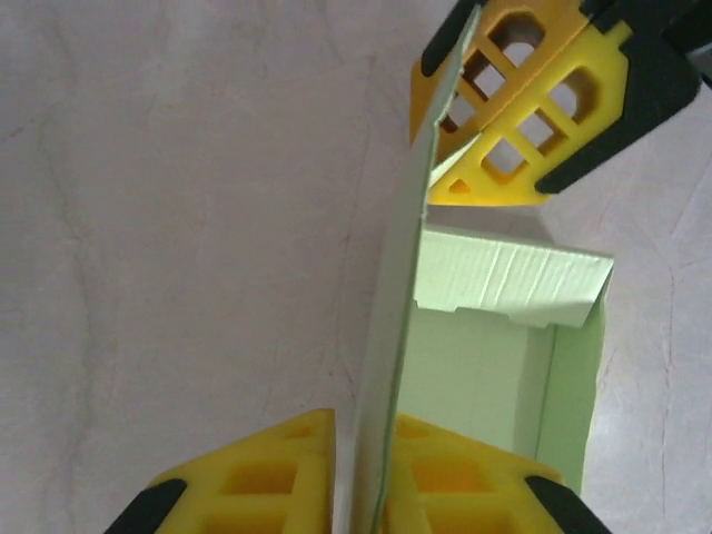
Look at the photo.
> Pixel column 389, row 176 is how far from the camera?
Its depth is about 9 inches.
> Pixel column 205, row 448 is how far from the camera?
Its depth is about 10 inches.
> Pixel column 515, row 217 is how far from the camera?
Its depth is about 9 inches.
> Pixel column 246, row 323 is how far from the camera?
Its depth is about 10 inches.
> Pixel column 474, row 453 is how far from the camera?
Its depth is about 3 inches.
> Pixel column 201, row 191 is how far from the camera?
Its depth is about 9 inches.
